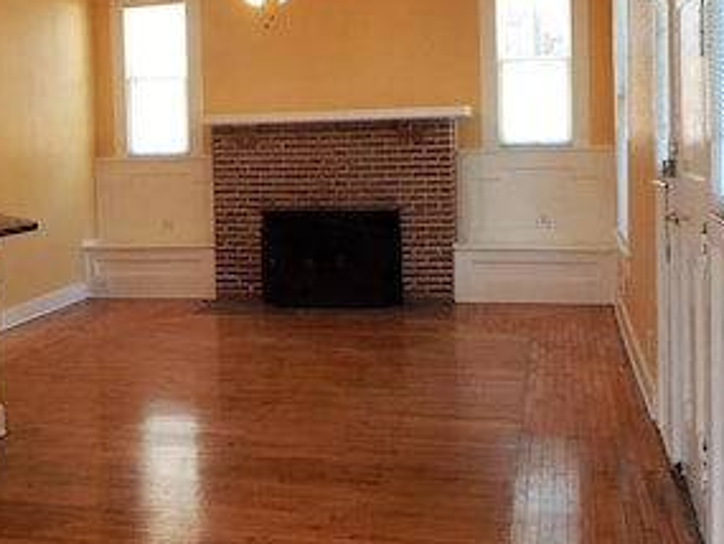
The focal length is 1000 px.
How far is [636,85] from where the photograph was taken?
16.9 feet

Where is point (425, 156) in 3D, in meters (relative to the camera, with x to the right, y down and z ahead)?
(0.48, -0.92, 7.91)

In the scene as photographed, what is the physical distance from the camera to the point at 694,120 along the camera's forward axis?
332cm

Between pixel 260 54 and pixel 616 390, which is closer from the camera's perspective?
pixel 616 390

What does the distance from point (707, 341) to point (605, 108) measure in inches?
199

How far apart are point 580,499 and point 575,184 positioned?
14.8ft

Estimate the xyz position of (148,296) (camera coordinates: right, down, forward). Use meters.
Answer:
(-1.83, 0.20, 8.48)

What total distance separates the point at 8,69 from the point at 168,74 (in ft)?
5.43

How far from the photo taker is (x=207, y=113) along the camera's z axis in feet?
27.6

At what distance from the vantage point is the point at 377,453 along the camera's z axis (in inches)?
170

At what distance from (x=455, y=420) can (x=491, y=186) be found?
11.8 ft

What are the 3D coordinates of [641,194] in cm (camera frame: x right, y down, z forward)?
(138, -40, 518)

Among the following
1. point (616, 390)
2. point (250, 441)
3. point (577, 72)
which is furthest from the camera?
point (577, 72)

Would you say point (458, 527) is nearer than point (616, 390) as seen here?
Yes

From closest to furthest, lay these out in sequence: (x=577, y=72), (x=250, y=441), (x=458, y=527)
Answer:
1. (x=458, y=527)
2. (x=250, y=441)
3. (x=577, y=72)

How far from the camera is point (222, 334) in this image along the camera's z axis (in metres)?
6.90

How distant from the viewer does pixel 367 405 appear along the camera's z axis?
5.08 metres

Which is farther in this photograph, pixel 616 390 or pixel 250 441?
pixel 616 390

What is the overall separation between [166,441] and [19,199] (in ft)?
11.6

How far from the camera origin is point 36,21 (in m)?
7.50

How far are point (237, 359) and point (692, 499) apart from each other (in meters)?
3.11

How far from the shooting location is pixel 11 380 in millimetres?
5649

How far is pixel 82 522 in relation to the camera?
11.7ft
